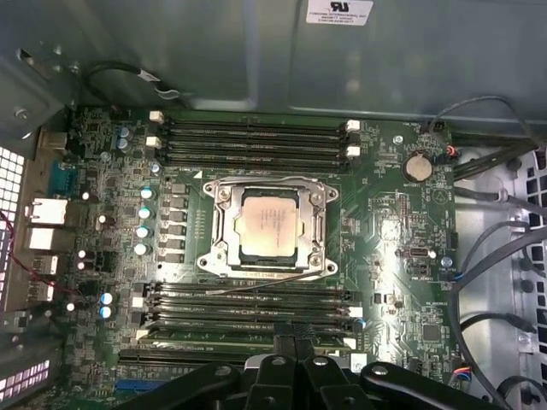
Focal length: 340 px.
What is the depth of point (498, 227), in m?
0.277
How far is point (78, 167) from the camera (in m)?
0.263
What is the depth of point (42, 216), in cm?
22.6
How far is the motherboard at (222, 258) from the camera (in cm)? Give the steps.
True size ≈ 29.0 cm
Endpoints: (64, 258), (453, 260)
Size in the image = √((453 - 64)² + (260 - 258)²) = 389 px
Depth = focal length · true size / size in the image = 340 · 29.0 / 389 = 25.3 cm
